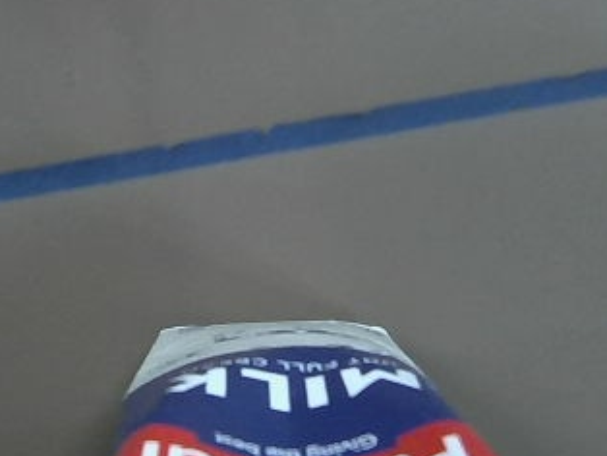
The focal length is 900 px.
The distance from the camera to point column 530, row 16 is 31.3 centimeters.
Along the camera's viewing axis, point column 227, row 296 is 31.6 centimeters out.
Point column 304, row 290 appears at a camera distance of 31.7 centimeters.
The distance from the camera to point column 138, row 228 is 31.3 centimeters.
The Euclidean distance from point column 522, row 51 to point column 227, row 296 measures 13.3 centimeters.
Point column 138, row 228 and point column 596, row 14 are 17.5 centimeters apart.
The Euclidean distance from point column 95, row 0 to point column 304, row 290 measures 12.5 centimeters.
